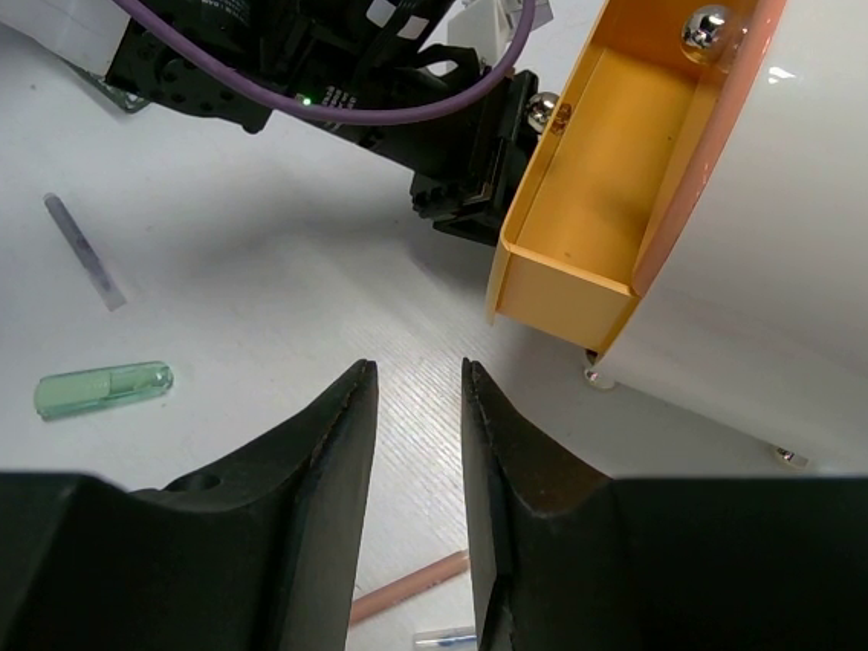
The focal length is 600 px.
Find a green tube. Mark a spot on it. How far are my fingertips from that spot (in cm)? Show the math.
Where the fingertips would meet: at (418, 375), depth: about 14.9 cm
Green tube: at (64, 395), depth: about 38.8 cm
Ahead = object depth - fingertip depth = 38.8 - 14.9 = 23.9 cm
Right of the fingertips: about -24.2 cm
Down from the fingertips: about 4.0 cm
Distance = sqrt(ahead^2 + right^2 + down^2) = sqrt(23.9^2 + (-24.2)^2 + 4.0^2) = 34.2 cm
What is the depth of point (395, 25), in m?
0.277
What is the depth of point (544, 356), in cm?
40.9
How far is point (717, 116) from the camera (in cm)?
20.0
